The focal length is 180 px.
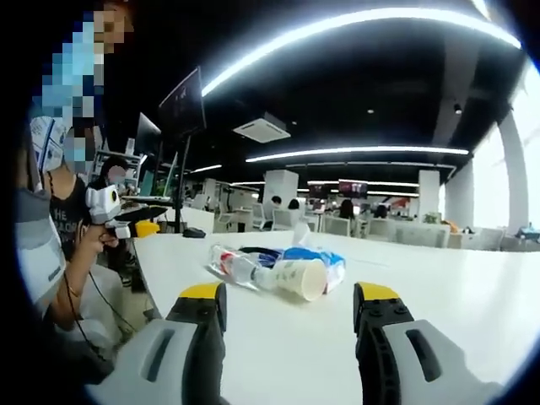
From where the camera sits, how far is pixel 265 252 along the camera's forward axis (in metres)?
0.494

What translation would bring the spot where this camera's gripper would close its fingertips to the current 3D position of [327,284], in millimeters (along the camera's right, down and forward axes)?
(69, 100, 192)

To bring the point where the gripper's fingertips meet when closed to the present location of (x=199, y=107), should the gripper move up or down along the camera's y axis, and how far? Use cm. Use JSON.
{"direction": "up", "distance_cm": 54.3}

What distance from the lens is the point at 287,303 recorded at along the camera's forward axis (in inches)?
10.69

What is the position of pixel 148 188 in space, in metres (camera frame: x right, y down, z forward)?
(-1.217, -0.148, 1.230)

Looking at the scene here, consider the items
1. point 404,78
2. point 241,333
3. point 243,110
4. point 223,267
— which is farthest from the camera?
point 243,110

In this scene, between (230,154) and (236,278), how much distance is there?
509.9 centimetres

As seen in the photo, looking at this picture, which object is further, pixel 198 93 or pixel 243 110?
pixel 243 110

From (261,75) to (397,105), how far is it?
233.1 centimetres

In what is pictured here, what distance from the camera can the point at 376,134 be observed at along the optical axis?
3.404 meters

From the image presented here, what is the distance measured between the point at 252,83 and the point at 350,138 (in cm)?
253.1

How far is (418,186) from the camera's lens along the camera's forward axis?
165.22 inches

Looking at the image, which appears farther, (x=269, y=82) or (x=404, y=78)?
(x=269, y=82)

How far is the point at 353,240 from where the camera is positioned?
3.395 feet

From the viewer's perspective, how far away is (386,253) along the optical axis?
69.1cm

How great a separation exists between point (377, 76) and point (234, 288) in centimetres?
287.5

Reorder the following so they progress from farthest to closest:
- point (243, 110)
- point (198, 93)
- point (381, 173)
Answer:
point (381, 173) → point (243, 110) → point (198, 93)

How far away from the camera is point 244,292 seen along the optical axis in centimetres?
29.2

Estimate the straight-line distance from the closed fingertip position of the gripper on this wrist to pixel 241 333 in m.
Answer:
0.132

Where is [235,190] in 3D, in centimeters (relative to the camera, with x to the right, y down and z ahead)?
(-146.6, -43.3, 500.0)

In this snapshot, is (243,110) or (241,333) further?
(243,110)

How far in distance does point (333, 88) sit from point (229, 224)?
12.282 ft

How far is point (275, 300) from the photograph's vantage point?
0.276m

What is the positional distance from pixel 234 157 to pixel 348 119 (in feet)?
10.737

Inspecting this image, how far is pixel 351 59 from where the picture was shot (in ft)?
5.381

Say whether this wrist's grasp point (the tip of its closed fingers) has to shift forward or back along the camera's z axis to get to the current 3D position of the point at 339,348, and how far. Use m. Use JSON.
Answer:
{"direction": "forward", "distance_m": 0.027}

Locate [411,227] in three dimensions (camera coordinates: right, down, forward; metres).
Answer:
(0.910, 0.162, 1.075)
